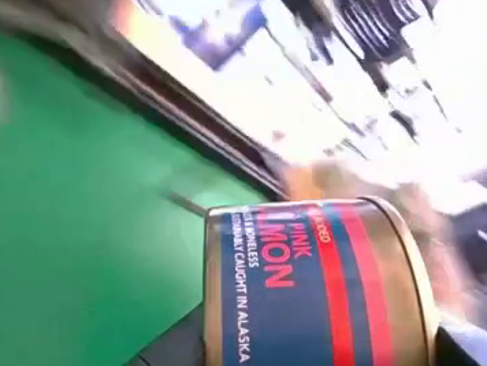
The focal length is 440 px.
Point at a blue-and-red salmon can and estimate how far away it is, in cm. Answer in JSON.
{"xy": [308, 335], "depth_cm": 8.2}
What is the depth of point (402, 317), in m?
0.085
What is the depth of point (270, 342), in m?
0.081
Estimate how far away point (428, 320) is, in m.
0.086
